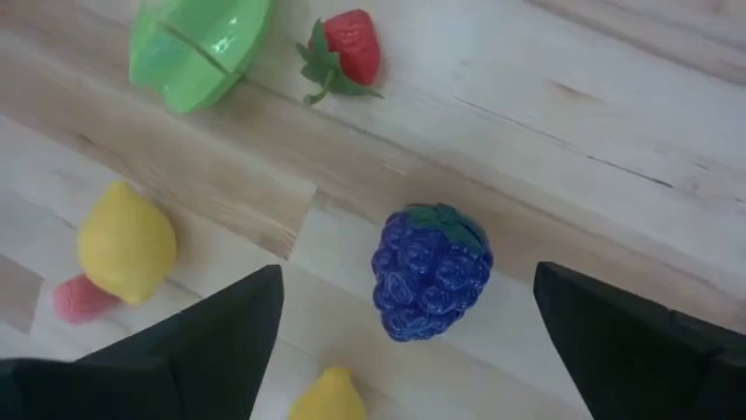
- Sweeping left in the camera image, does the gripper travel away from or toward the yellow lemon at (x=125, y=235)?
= toward
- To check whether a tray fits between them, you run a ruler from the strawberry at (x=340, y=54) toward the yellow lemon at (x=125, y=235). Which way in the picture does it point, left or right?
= left
